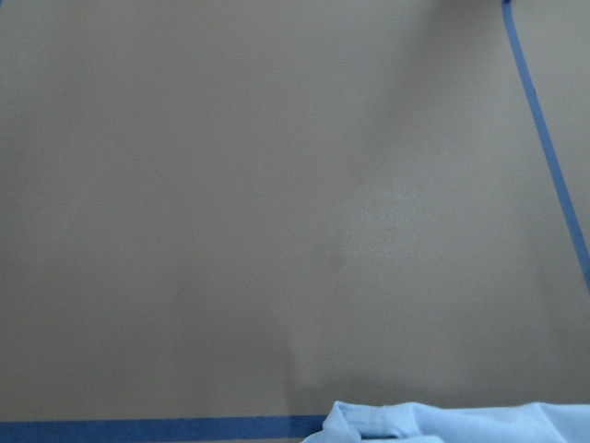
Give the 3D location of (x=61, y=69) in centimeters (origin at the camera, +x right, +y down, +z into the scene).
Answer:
(-14.9, -9.9, 27.3)

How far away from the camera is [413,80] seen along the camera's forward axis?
1.084 feet

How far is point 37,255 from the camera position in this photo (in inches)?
8.82

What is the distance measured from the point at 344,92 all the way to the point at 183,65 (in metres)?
0.114

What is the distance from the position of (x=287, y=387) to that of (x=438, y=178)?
172 millimetres

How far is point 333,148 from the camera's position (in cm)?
28.9

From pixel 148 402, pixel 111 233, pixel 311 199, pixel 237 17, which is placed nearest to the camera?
pixel 148 402

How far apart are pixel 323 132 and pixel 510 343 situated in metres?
0.177

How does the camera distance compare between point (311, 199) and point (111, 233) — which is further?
point (311, 199)

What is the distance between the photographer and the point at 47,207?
0.235 meters

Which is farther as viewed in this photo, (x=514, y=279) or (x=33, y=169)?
(x=514, y=279)

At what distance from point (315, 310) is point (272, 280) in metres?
0.030

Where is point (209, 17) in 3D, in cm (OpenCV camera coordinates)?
(-6.3, -15.3, 31.6)

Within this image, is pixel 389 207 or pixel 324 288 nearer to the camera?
pixel 324 288

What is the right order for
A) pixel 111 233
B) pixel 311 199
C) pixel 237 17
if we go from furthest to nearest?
pixel 237 17
pixel 311 199
pixel 111 233

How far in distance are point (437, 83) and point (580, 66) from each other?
0.499ft

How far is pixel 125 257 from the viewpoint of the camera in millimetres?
232

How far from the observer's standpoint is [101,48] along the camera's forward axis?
0.286m

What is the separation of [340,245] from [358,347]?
6.0 cm

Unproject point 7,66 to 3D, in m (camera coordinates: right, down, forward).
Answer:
(-0.180, -0.098, 0.266)

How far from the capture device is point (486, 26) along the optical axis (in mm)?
375

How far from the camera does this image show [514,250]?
284 millimetres

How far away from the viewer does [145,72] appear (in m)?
0.285
